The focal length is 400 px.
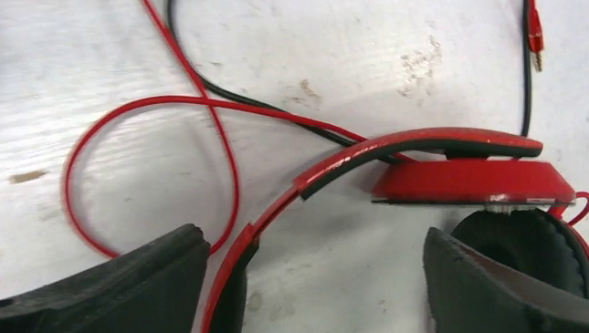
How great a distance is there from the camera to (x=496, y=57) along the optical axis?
0.231 metres

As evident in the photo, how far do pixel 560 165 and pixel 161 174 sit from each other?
0.247 meters

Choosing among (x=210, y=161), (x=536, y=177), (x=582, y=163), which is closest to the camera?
(x=536, y=177)

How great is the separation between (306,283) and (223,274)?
0.150 feet

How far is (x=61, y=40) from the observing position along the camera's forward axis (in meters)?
0.170

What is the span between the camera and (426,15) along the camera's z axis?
216mm

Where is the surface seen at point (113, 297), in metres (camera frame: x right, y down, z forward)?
(-0.040, 0.029, 0.088)

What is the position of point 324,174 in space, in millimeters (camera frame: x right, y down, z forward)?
(14, 4, 178)

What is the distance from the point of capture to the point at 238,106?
189 mm

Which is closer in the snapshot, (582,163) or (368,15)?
(368,15)

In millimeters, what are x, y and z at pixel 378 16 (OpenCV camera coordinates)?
(44, -78, 208)

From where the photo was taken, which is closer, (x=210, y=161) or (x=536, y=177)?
(x=536, y=177)

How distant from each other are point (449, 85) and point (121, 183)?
17.9 cm

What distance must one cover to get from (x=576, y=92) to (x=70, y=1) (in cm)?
29.0

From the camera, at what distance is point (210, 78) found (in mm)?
186

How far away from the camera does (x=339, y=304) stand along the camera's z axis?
210mm

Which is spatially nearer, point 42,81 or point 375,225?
point 42,81

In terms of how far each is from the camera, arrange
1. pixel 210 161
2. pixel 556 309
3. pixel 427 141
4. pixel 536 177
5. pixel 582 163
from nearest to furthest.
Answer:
pixel 556 309 → pixel 536 177 → pixel 427 141 → pixel 210 161 → pixel 582 163

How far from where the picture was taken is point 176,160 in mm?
184

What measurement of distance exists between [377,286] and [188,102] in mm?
138

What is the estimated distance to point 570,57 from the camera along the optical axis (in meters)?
0.247

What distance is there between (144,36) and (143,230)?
8.5 cm

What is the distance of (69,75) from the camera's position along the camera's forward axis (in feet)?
0.561
